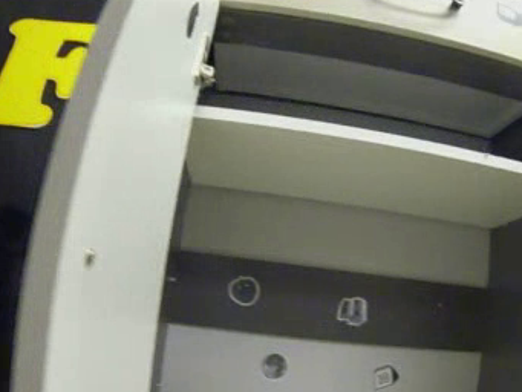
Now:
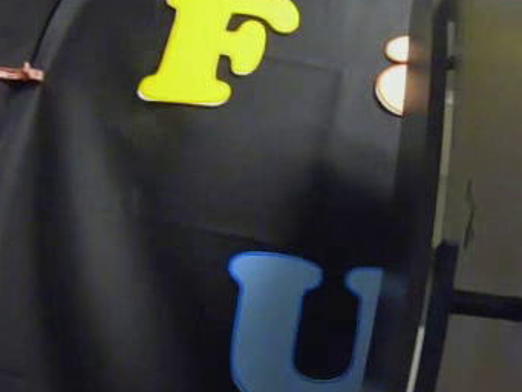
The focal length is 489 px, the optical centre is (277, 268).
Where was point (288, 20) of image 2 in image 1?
hidden
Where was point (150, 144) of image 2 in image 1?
out of view
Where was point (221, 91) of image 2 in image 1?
[44, 113]
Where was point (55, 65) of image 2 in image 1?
out of view
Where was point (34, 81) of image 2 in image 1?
out of view
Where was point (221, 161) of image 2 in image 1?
[37, 179]
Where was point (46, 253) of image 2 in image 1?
out of view
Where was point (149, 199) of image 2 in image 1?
out of view
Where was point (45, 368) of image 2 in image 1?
out of view
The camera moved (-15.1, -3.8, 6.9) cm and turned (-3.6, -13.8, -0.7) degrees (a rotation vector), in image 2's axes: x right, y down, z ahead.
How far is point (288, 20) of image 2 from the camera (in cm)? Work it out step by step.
Same point in image 1: hidden, so can't triangulate
Estimated depth ≈ 95.1 cm
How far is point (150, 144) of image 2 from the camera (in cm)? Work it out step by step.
Same point in image 1: out of view, so can't triangulate
Estimated depth ≈ 89.7 cm
